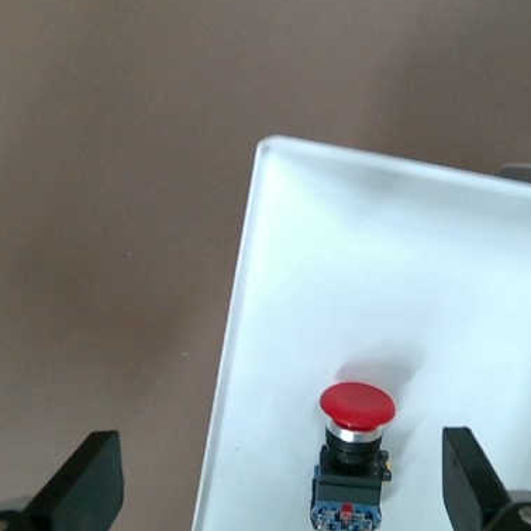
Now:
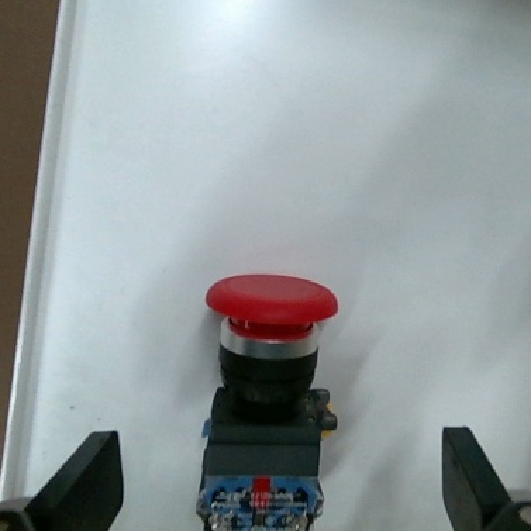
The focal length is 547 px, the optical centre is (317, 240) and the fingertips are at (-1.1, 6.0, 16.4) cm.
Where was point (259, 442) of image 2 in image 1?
[346, 484]
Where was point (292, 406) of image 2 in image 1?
[365, 466]
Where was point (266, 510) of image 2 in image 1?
[349, 522]
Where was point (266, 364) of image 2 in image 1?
[352, 444]
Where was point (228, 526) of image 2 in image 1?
[327, 528]
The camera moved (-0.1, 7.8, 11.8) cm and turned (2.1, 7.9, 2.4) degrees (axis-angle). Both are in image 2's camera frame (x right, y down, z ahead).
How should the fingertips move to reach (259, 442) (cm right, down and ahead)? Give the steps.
Same point in image 1: (346, 484)
Lens distortion: small
Without the rotation = (346, 484) rotated by (-2.1, -7.9, -2.4) degrees = (281, 509)
Disparity in y = 509 - 442 = 67 px
Pixels from centre = 509 - 240 = 269 px
Depth = (focal length · move down - pixels from centre · move ahead) / disparity = (547 · 7.8 - 269 · 11.8) / 67 = (4266.6 - 3174.2) / 67 = 1092.4 / 67 = 16.3 cm
Right of the camera = (x - centre x) · depth / focal length = (259 - 317) · 16.3 / 547 = -1.7 cm
Down from the camera = (y - centre y) · depth / focal length = (442 - 240) · 16.3 / 547 = 6.0 cm
Offset = (right, down, depth) - fingertips = (-1.7, 6.0, 16.3) - (-1.1, 6.0, 16.4) = (-0.6, 0.0, -0.1) cm
Between the fingers? yes
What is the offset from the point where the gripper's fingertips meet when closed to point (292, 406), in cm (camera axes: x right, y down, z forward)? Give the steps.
Same point in image 1: (365, 466)
Lens distortion: small
Without the rotation = (365, 466) rotated by (-2.1, -7.9, -2.4) degrees = (300, 488)
Disparity in y = 488 - 406 = 82 px
Pixels from centre = 488 - 240 = 248 px
Depth = (focal length · move down - pixels from centre · move ahead) / disparity = (547 · 7.8 - 248 · 11.8) / 82 = (4266.6 - 2926.4) / 82 = 1340.2 / 82 = 16.3 cm
Right of the camera = (x - centre x) · depth / focal length = (292 - 317) · 16.3 / 547 = -0.7 cm
Down from the camera = (y - centre y) · depth / focal length = (406 - 240) · 16.3 / 547 = 4.9 cm
Offset = (right, down, depth) - fingertips = (-0.7, 4.9, 16.3) - (-1.1, 6.0, 16.4) = (0.4, -1.1, -0.1) cm
Between the fingers? maybe
